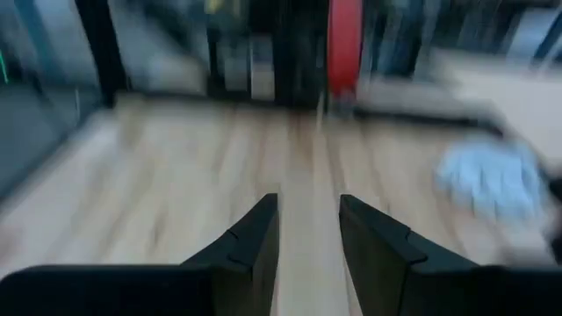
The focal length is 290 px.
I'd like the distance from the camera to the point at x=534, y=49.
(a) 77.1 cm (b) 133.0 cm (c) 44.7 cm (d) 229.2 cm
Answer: d
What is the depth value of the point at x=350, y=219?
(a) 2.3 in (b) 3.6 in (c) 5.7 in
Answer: b
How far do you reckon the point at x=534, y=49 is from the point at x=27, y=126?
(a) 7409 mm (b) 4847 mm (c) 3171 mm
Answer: c
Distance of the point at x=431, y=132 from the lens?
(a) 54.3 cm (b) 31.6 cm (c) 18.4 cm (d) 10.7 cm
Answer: a
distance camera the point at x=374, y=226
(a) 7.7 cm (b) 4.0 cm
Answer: a
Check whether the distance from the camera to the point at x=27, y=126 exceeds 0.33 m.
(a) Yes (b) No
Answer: a
